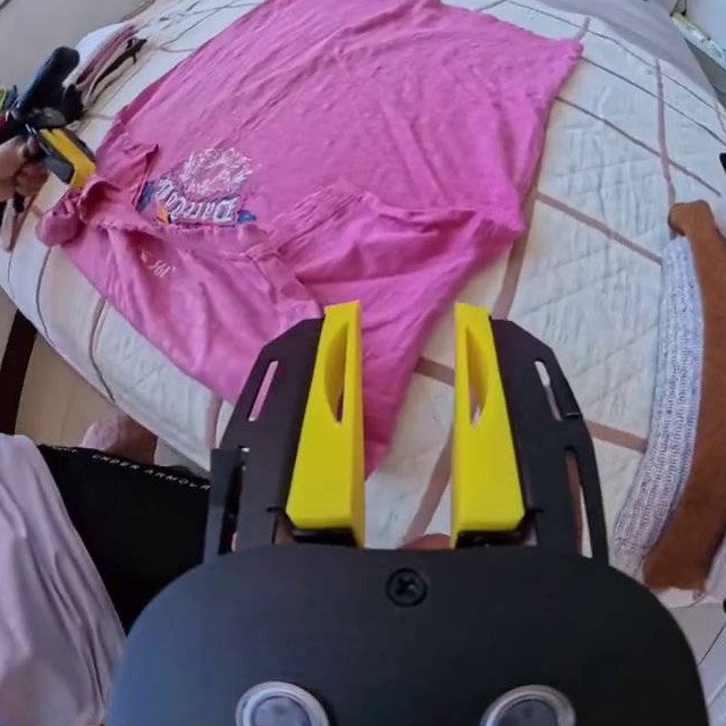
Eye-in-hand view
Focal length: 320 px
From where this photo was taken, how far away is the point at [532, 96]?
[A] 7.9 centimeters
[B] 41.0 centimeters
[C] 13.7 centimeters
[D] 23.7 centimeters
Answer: [D]
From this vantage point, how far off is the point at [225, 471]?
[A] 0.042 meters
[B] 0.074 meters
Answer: [B]
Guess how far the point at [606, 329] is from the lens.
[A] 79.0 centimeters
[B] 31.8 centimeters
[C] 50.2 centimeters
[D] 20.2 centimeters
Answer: [D]
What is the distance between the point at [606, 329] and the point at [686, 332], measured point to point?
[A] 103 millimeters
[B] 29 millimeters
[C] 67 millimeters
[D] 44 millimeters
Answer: [C]
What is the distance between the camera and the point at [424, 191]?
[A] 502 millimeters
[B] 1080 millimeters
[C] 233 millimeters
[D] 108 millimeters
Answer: [C]
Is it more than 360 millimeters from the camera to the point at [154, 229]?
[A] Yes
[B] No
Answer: [B]
